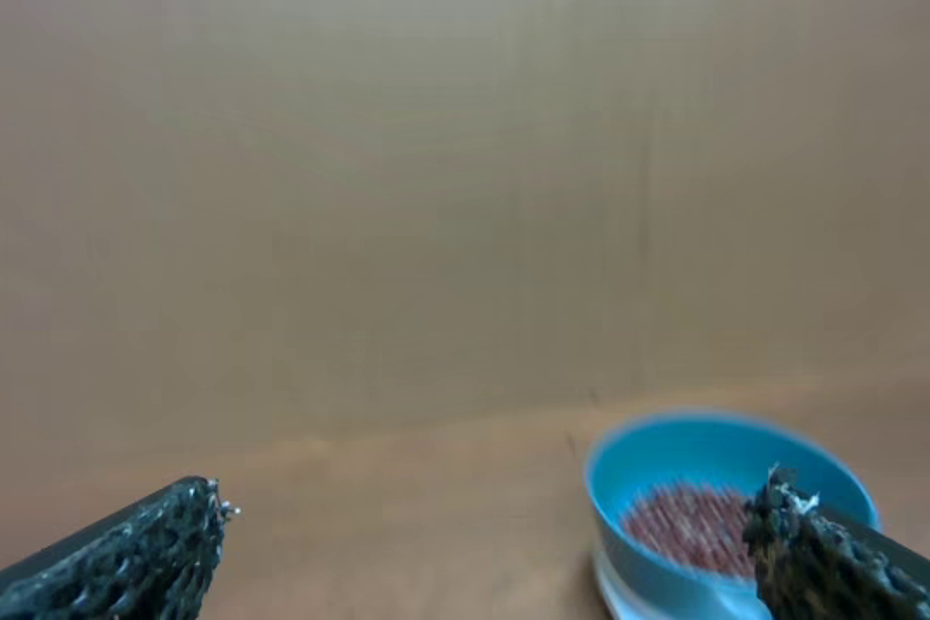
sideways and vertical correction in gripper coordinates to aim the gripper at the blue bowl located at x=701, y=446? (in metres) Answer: right 0.160, then down 0.211
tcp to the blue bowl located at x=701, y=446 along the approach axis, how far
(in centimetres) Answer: 27.2
